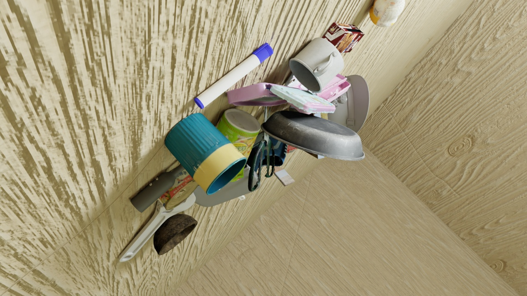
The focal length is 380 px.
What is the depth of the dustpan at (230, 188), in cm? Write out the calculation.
Opposite edges: (195, 202), (248, 178)
Real span ≈ 14.4 cm
Apparent span = √((248 - 195)² + (202 - 178)²) = 58 px
Depth = focal length · real span / apparent span = 380 · 14.4 / 58 = 94.3 cm
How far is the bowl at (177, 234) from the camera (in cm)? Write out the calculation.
Opposite edges: (155, 250), (190, 216)
Real span ≈ 12.3 cm
Apparent span = √((190 - 155)² + (250 - 216)²) = 49 px
Depth = focal length · real span / apparent span = 380 · 12.3 / 49 = 95.4 cm
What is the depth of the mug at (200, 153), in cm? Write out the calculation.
Opposite edges: (176, 123), (230, 181)
Real span ≈ 12.6 cm
Apparent span = √((230 - 176)² + (181 - 123)²) = 79 px
Depth = focal length · real span / apparent span = 380 · 12.6 / 79 = 60.6 cm
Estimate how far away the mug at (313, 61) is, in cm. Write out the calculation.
Opposite edges: (335, 46), (299, 81)
Real span ≈ 9.3 cm
Apparent span = √((335 - 299)² + (81 - 46)²) = 50 px
Depth = focal length · real span / apparent span = 380 · 9.3 / 50 = 70.7 cm
